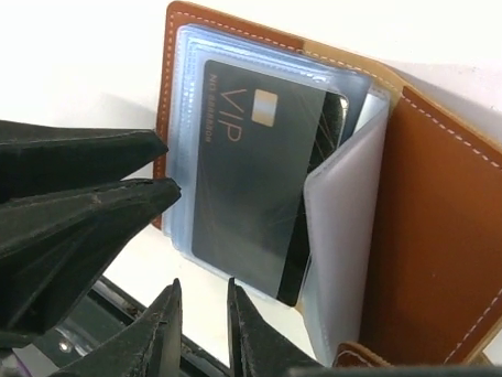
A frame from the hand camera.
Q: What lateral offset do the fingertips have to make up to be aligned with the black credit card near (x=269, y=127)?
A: 2.2 centimetres to the right
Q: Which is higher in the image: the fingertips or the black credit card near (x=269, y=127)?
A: the black credit card near (x=269, y=127)
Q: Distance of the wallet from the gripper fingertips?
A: 8.2 centimetres
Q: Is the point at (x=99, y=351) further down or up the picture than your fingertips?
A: down
